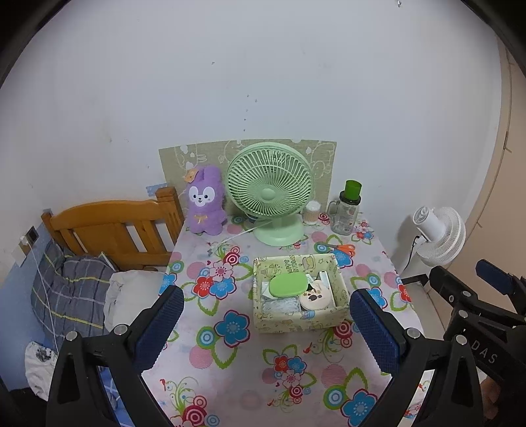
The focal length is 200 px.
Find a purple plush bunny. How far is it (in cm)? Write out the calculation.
Pixel: (207, 215)
Edge pixels: (203, 167), (208, 234)
Span in pixels = √((208 − 203)² + (234 − 167)²) = 67 px
Physical span ≈ 22.3 cm
Distance = focal length × physical span / span in pixels = 200 × 22.3 / 67 = 66.6 cm
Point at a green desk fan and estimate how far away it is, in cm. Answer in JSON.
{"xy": [269, 178], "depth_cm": 43.9}
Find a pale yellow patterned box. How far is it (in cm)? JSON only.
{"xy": [269, 267], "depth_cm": 48.2}
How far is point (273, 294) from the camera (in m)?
0.45
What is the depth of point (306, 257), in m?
0.47
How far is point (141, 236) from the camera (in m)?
0.77
